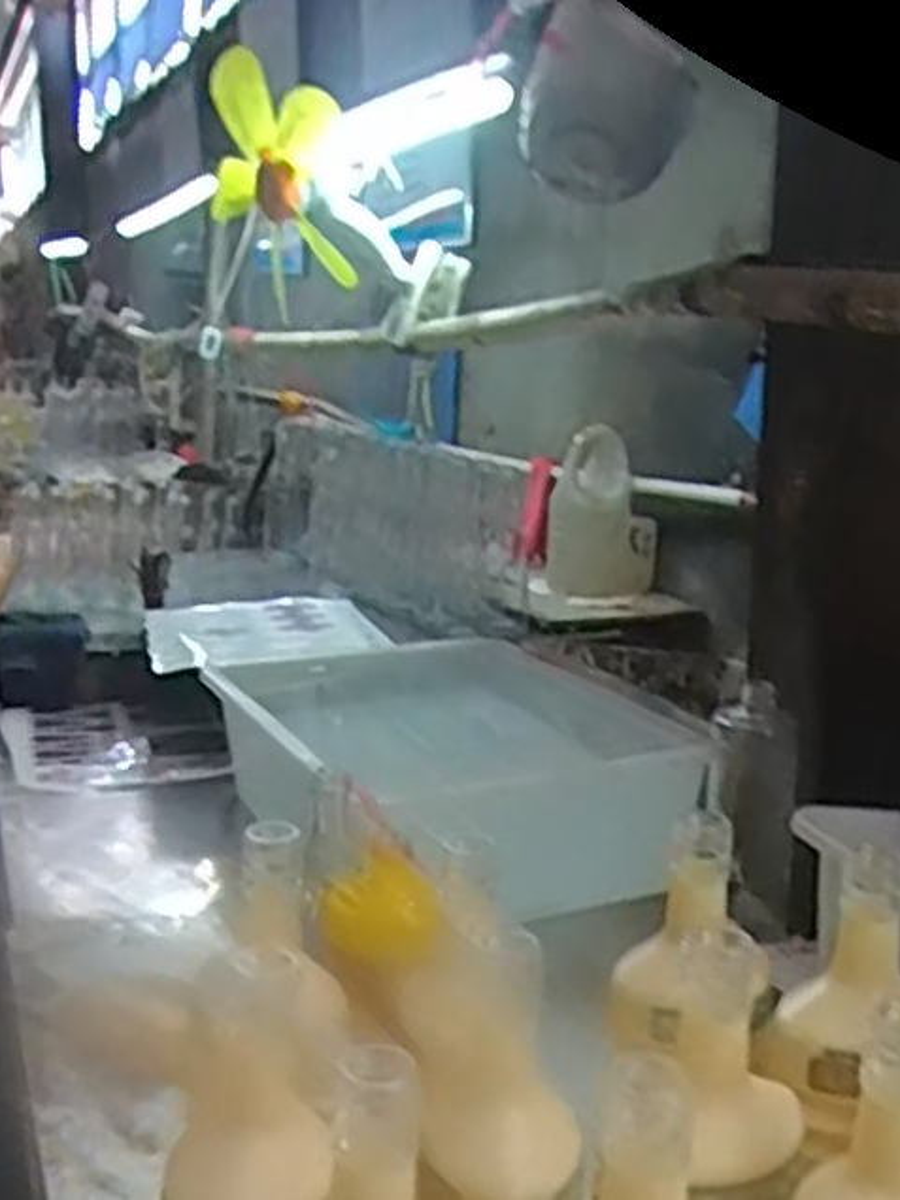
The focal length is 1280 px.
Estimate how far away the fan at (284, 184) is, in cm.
161.8
